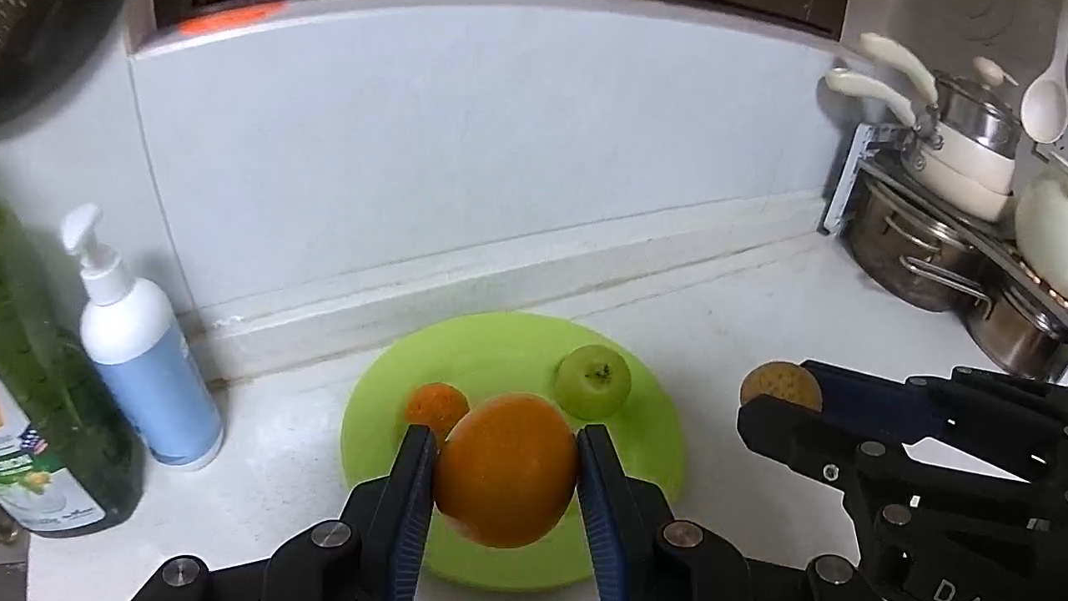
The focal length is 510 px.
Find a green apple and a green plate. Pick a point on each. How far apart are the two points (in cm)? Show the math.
Green apple: at (592, 383), depth: about 32.0 cm
Green plate: at (486, 357), depth: about 38.0 cm
Difference in the image plane: about 7.1 cm
Depth difference = 38.0 - 32.0 = 6.0 cm
Distance = sqrt(difference in the image plane^2 + depth difference^2) = sqrt(7.1^2 + 6.0^2) = 9.3 cm
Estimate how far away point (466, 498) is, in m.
0.100
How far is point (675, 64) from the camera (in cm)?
37.4
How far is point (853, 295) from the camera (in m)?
0.499
